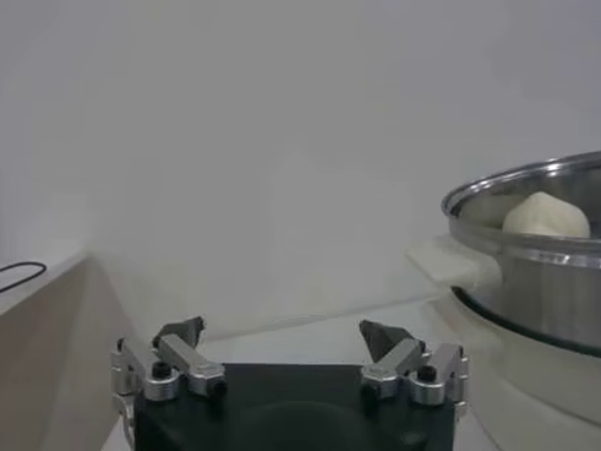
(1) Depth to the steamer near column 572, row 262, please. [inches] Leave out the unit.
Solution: 9.8
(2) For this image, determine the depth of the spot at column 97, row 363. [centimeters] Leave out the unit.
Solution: 70.3
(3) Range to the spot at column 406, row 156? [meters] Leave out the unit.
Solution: 0.631
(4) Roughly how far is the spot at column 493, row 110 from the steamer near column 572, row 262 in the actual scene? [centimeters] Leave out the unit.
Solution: 43.2
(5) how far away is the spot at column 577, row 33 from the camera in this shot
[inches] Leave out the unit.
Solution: 23.4
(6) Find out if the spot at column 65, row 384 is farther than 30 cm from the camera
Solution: yep
